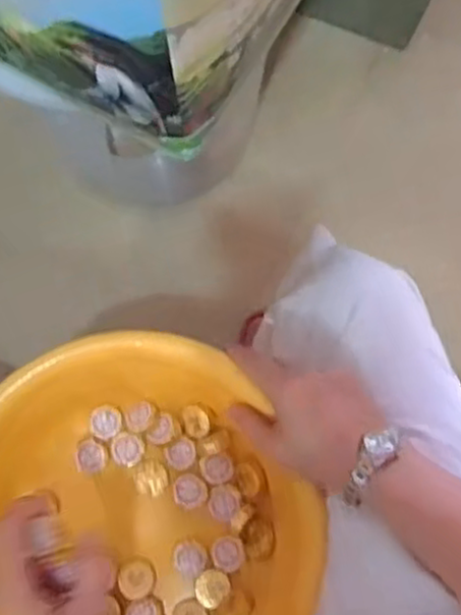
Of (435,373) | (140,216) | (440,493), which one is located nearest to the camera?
(440,493)

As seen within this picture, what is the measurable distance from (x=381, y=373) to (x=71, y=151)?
0.707 metres

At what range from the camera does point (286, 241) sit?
3.807 ft

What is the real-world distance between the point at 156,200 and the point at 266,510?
0.625 m

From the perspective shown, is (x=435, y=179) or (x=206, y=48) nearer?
(x=206, y=48)

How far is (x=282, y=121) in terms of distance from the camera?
46.14 inches

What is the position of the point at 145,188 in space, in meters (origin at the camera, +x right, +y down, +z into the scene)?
(-0.130, -0.181, 1.133)

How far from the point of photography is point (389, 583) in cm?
51.7

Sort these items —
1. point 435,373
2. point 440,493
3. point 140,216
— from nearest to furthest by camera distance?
point 440,493
point 435,373
point 140,216

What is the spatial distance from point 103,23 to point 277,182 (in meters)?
0.688

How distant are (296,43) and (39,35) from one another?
70.7cm

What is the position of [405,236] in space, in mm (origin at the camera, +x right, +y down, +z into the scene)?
(278, -113, 1191)

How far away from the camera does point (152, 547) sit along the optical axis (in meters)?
0.628

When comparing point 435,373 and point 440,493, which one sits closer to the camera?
point 440,493

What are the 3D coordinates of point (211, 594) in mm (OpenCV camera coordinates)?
(-16, 233, 616)

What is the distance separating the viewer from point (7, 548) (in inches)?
17.16

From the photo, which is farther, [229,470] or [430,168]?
[430,168]

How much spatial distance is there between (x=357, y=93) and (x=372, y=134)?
0.234ft

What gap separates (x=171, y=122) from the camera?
1.995 ft

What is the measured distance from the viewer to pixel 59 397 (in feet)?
1.997

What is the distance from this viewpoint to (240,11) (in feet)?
1.803

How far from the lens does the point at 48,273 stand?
3.772ft

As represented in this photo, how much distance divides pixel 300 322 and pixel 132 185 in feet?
1.895
